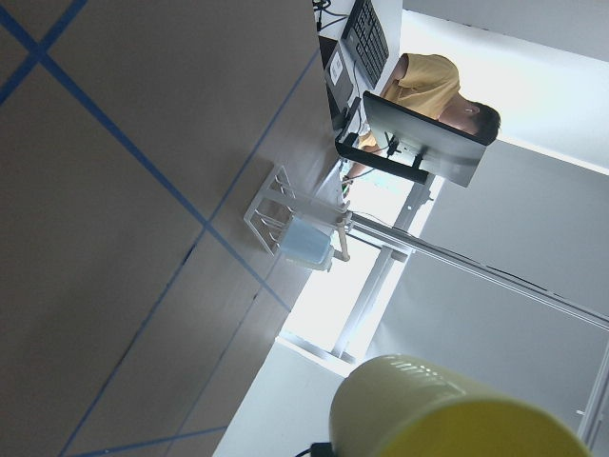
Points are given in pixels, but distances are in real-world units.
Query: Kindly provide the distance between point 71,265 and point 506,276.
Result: I'd say 1.3 meters.
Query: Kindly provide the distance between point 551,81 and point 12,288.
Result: I'd say 2.5 meters.
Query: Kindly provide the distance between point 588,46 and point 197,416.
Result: I'd say 2.2 meters.
